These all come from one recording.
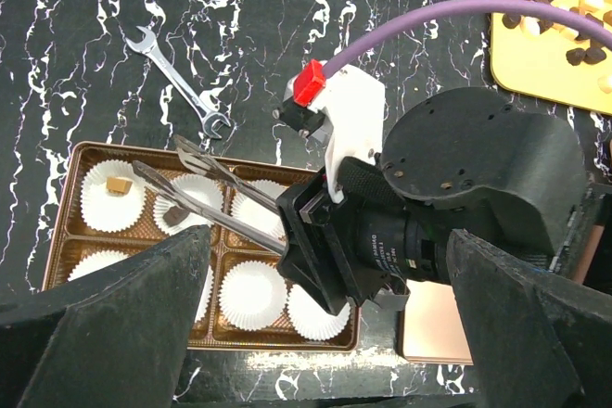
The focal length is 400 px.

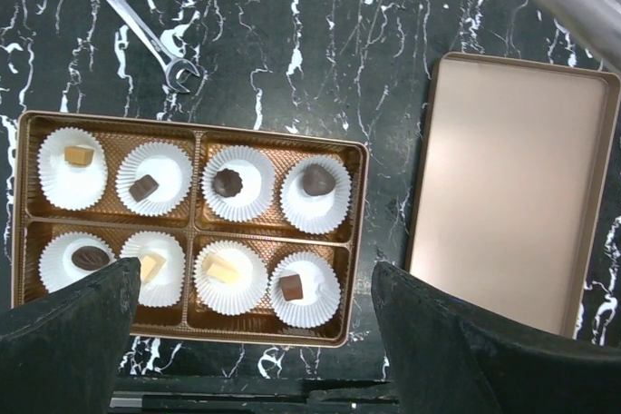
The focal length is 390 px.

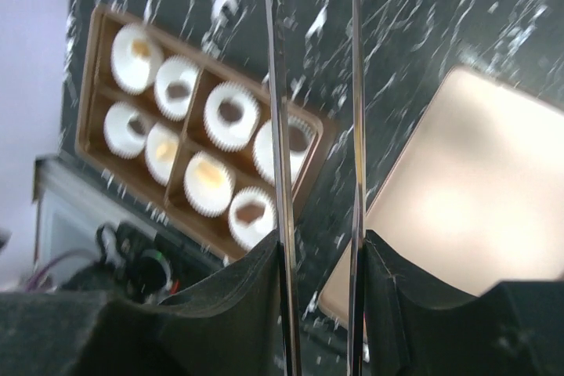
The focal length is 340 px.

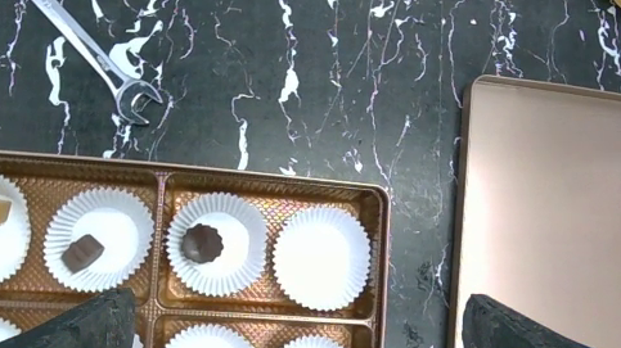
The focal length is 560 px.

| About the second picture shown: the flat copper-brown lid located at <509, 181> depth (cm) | 42.9 |
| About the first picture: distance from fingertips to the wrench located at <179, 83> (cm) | 42.5 |
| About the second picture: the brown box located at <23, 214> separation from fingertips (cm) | 30.3 |
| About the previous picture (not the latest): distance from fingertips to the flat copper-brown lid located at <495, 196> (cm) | 25.1 |
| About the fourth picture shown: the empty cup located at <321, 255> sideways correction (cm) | 1.5 to the right |
